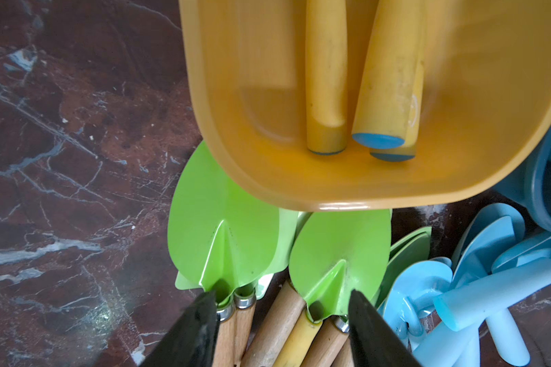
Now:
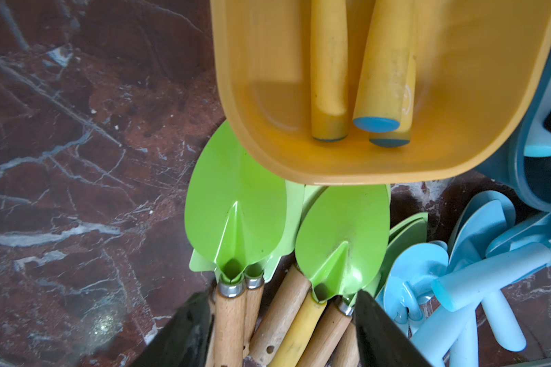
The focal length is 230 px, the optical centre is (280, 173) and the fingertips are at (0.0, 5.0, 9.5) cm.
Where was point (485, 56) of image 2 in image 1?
[502, 61]
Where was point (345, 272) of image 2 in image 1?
[342, 291]
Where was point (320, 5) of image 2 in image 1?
[316, 3]
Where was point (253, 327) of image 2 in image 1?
[244, 346]
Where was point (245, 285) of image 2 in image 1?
[235, 306]
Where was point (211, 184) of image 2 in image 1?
[195, 202]
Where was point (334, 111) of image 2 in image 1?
[331, 122]
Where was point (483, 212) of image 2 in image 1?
[492, 229]
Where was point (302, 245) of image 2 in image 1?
[296, 263]
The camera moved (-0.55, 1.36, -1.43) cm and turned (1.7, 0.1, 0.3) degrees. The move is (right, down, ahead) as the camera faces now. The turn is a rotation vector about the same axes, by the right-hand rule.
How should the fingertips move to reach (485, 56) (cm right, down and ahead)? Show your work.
Same point in image 1: (502, 61)
Lens distortion: small
Without the rotation = (502, 61) rotated by (-1.7, -0.1, -0.3) degrees = (498, 68)
Shift in x = 498 − 485 = 13 px
Pixels from centre = 498 − 280 = 218 px
Depth = (focal length × move right − pixels from centre × move ahead) / shift = (230 × (-0.55) − 218 × (-1.43)) / 13 = (-126.5 − (-311.74)) / 13 = 185.24 / 13 = 14.2 cm
Right of the camera ≈ 12.7 cm
Down from the camera ≈ -6.8 cm
Offset = (right, down, depth) − fingertips = (12.7, -6.8, 14.2) − (0.0, 5.0, 9.5) = (12.7, -11.8, 4.7) cm
Would the fingertips close on that exact spot? no
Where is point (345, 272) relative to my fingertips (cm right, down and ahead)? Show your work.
Same point in image 1: (342, 291)
Lens distortion: small
Without the rotation = (342, 291) rotated by (-1.7, -0.1, -0.3) degrees = (343, 299)
Shift in y = 299 − 272 = 27 px
Pixels from centre = 299 − 173 = 126 px
Depth = (focal length × move down − pixels from centre × move ahead) / shift = (230 × 1.36 − 126 × (-1.43)) / 27 = (312.8 − (-180.18)) / 27 = 492.98 / 27 = 18.3 cm
Right of the camera ≈ 5.1 cm
Down from the camera ≈ 7.4 cm
Offset = (right, down, depth) − fingertips = (5.1, 7.4, 18.3) − (0.0, 5.0, 9.5) = (5.1, 2.4, 8.8) cm
Would the fingertips close on that exact spot? no
